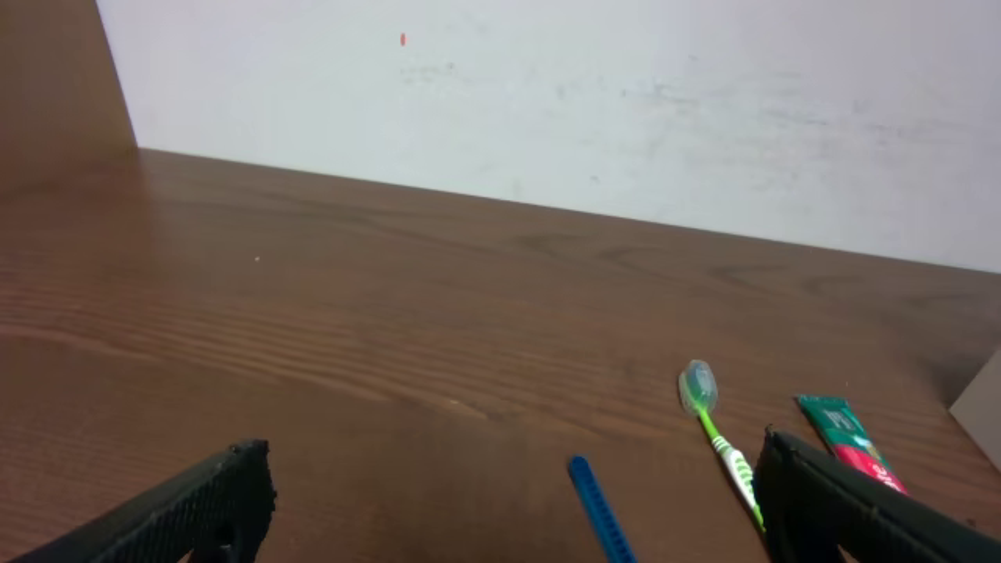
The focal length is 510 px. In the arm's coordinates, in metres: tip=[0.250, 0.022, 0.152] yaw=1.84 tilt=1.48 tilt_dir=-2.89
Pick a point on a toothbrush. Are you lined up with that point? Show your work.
Toothbrush: at (696, 382)
Spot straight below the gripper: below the image
Error right in the image ~ 0.149 m
Error up in the image ~ 0.193 m
Image right, in the arm's axes = (cos(yaw), sin(yaw)) = (cos(1.84), sin(1.84)) = (-0.266, 0.964)
Image up, in the arm's axes = (-sin(yaw), cos(yaw)) = (-0.964, -0.266)
Move = error right * image right + error up * image up = 0.149 * (-0.266, 0.964) + 0.193 * (-0.964, -0.266) = (-0.226, 0.092) m
New position = tip + move = (0.250, 0.022) + (-0.226, 0.092) = (0.024, 0.114) m
Length of the move = sqrt((-0.226)**2 + 0.092**2) = 0.244 m
Lined up (within 0.02 m)? 0.244 >= 0.02, so no
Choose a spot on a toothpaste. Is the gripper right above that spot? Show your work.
Toothpaste: at (829, 413)
Spot straight below the gripper: below the image
Error right in the image ~ 0.241 m
Error up in the image ~ 0.180 m
Image right, in the arm's axes = (cos(yaw), sin(yaw)) = (cos(1.84), sin(1.84)) = (-0.266, 0.964)
Image up, in the arm's axes = (-sin(yaw), cos(yaw)) = (-0.964, -0.266)
Move = error right * image right + error up * image up = 0.241 * (-0.266, 0.964) + 0.180 * (-0.964, -0.266) = (-0.238, 0.184) m
New position = tip + move = (0.250, 0.022) + (-0.238, 0.184) = (0.012, 0.206) m
Length of the move = sqrt((-0.238)**2 + 0.184**2) = 0.301 m
Lined up (within 0.02 m)? 0.301 >= 0.02, so no
